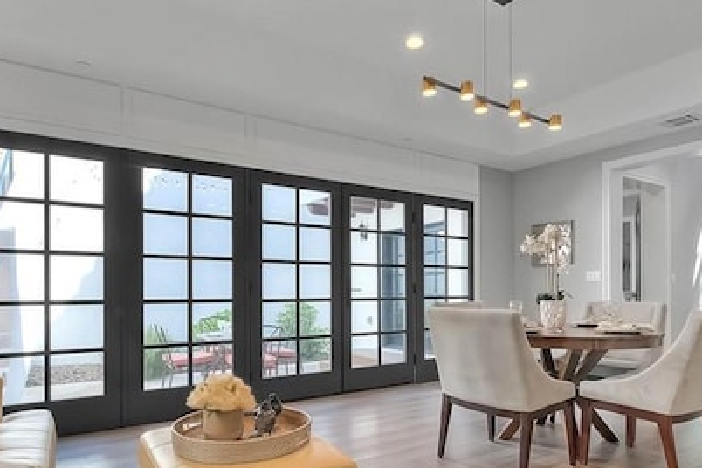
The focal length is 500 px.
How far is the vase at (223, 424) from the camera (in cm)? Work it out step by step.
Opposite edges: (201, 424), (245, 424)
Real size ≈ 14.7 cm
Size in the image = 245 − 201 = 44 px
Distance = focal length × real size / size in the image = 500 × 14.7 / 44 = 167.0 cm
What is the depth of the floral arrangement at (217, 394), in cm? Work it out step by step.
Opposite edges: (186, 401), (256, 402)
Real size ≈ 23.5 cm
Size in the image = √((256 − 186)² + (402 − 401)²) = 70 px
Distance = focal length × real size / size in the image = 500 × 23.5 / 70 = 167.9 cm
